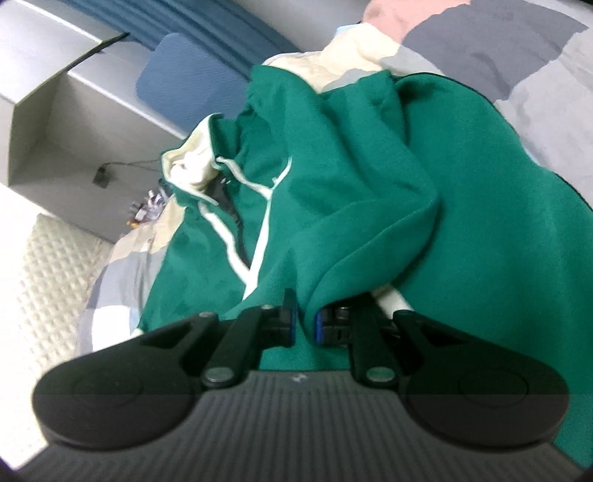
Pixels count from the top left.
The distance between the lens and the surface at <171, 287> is 443 mm.
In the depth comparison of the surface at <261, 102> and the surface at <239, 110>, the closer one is the surface at <261, 102>.
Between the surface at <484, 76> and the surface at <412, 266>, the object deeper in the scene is the surface at <484, 76>.
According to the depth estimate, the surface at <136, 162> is 1192 mm from the camera.
